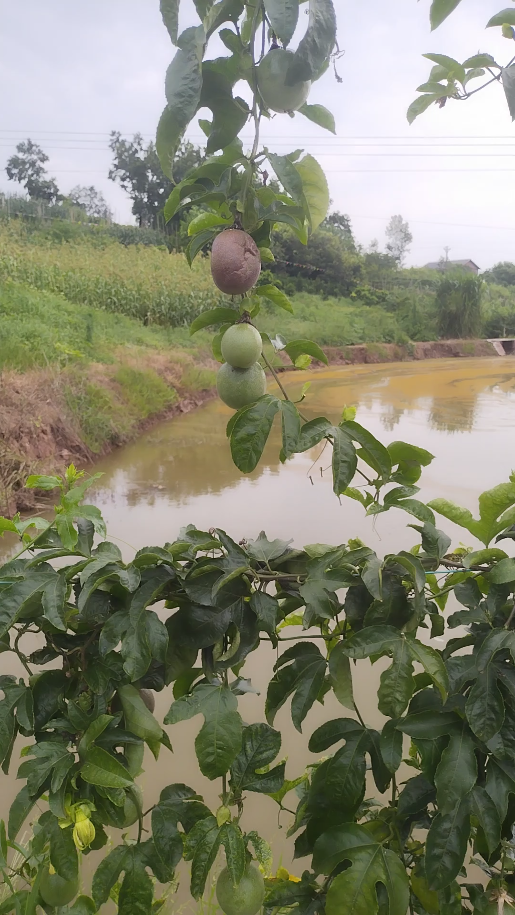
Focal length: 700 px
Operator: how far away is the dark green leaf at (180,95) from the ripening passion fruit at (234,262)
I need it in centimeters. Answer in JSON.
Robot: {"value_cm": 15.6}
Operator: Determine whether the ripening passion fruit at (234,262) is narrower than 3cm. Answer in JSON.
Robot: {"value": false}
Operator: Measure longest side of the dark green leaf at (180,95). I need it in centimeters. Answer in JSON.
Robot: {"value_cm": 13.9}
